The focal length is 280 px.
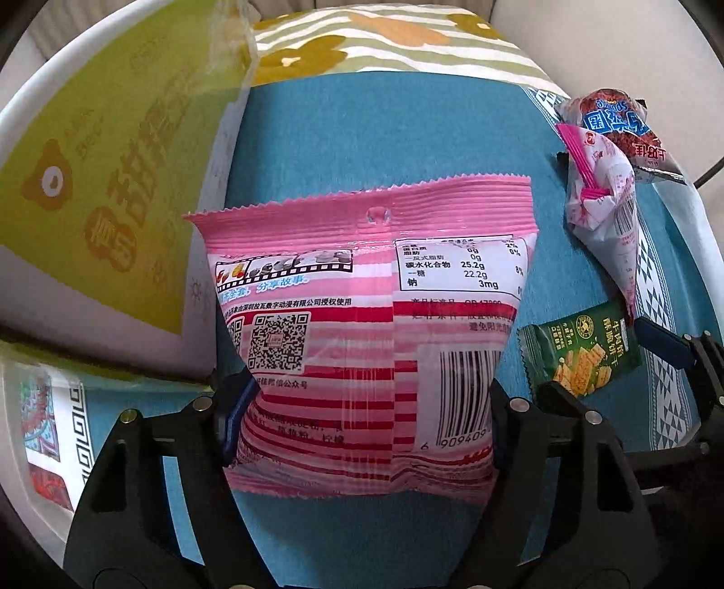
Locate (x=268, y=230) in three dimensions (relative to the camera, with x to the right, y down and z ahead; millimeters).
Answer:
(-32, -17, 90)

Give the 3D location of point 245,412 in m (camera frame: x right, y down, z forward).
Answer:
(-0.037, 0.042, 0.076)

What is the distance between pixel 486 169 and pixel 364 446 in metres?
0.173

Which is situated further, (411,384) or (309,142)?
(309,142)

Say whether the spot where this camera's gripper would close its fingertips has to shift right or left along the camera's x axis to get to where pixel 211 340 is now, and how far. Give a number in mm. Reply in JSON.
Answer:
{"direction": "left", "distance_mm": 70}

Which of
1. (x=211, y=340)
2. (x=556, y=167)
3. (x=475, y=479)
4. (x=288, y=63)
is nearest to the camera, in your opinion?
(x=475, y=479)

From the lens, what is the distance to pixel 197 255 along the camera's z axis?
4.18 inches

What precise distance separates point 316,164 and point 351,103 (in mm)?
75

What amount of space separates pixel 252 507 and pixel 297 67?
731mm

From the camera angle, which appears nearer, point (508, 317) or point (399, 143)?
point (508, 317)

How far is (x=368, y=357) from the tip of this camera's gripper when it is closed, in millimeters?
58

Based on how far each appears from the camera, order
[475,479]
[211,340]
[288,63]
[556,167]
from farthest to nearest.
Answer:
[288,63]
[556,167]
[211,340]
[475,479]

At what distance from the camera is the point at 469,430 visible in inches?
2.74

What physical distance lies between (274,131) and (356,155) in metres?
0.067

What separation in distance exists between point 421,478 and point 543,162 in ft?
0.720

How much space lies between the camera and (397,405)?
2.83 inches

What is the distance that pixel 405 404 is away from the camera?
2.83 inches

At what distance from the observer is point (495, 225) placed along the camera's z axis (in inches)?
3.42

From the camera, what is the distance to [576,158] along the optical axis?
0.424 ft

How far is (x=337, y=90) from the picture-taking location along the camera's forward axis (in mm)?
195

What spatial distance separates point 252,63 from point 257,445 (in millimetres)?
260

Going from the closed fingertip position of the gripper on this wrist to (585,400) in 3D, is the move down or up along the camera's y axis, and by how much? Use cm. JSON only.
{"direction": "down", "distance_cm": 2.8}

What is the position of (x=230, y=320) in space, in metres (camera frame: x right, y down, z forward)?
(-0.044, 0.013, 0.085)

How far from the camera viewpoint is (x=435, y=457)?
7.0 cm

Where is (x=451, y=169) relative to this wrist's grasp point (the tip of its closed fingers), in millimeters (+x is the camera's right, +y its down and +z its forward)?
(57, -105, 29)

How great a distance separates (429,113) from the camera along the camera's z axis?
7.23 inches
